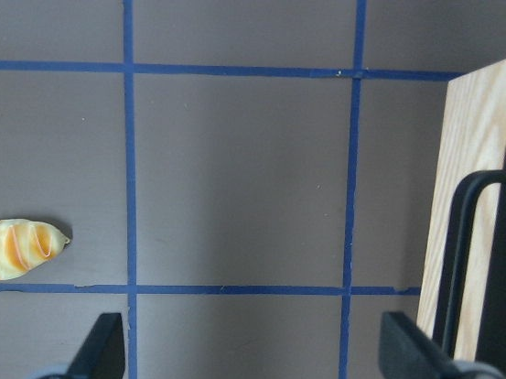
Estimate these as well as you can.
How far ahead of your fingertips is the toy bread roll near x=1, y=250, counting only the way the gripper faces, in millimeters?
254 mm
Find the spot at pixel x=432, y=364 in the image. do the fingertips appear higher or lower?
Higher
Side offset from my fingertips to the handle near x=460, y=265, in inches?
Right: 5 in
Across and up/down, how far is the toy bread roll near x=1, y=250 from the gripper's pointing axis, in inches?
Left: 9 in / down: 2 in
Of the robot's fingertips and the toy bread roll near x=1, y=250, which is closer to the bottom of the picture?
The robot's fingertips
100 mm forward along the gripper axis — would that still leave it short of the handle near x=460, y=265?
No
